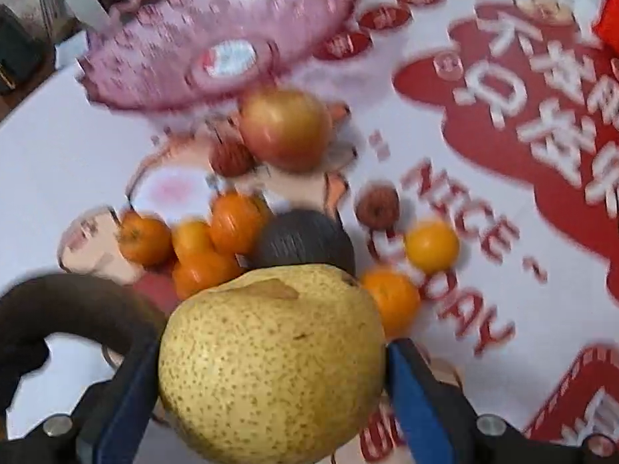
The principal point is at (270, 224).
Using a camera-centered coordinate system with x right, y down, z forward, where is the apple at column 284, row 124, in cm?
(0.8, -7.4, 26.4)
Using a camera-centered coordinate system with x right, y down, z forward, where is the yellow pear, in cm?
(0.0, 2.9, 9.1)
